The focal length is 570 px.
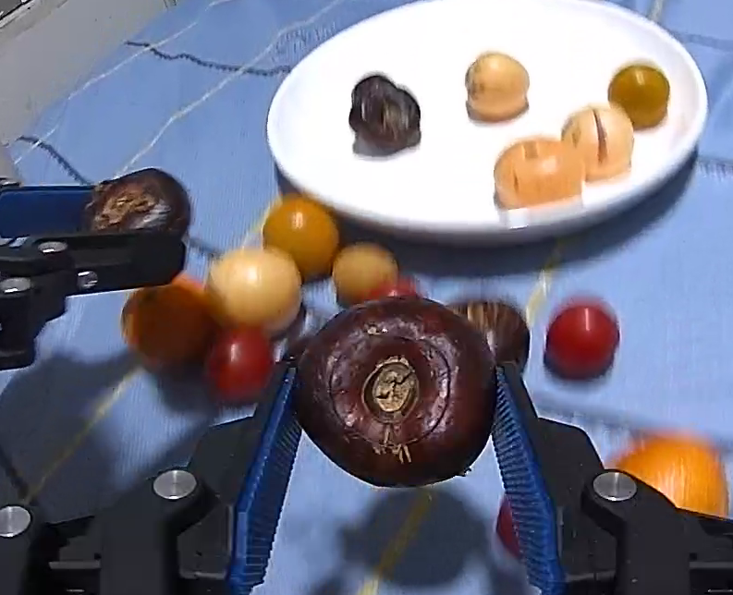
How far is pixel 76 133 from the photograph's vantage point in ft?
1.446

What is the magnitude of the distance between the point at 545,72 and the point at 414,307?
28.8 centimetres

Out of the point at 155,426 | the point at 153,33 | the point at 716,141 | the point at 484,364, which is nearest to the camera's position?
the point at 484,364

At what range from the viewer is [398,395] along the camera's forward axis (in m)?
0.110

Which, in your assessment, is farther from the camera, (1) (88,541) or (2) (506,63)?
(2) (506,63)

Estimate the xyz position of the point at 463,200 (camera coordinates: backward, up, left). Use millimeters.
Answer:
(-280, 48, -49)

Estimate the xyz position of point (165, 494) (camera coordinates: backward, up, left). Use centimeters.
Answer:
(-7.5, -2.9, 2.9)

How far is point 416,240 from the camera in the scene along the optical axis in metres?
0.279

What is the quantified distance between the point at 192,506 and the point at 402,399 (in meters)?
0.048

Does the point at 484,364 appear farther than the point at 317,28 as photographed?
No

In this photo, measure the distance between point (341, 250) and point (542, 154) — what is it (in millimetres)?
109

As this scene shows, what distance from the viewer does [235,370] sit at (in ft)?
0.743

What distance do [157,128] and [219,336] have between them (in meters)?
0.255

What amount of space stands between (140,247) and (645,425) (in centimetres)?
18.7

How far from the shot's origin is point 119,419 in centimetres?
25.0

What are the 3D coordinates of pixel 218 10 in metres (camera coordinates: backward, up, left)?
(-0.565, 0.317, 0.171)

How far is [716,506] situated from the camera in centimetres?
13.6

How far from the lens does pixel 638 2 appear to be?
15.04 inches

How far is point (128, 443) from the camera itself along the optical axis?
24.0 centimetres

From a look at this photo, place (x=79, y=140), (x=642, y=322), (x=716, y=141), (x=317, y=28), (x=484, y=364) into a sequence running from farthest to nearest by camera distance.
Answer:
(x=317, y=28) → (x=79, y=140) → (x=716, y=141) → (x=642, y=322) → (x=484, y=364)

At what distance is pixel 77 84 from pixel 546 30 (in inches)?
17.74

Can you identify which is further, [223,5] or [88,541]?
[223,5]

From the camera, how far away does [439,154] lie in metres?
0.310
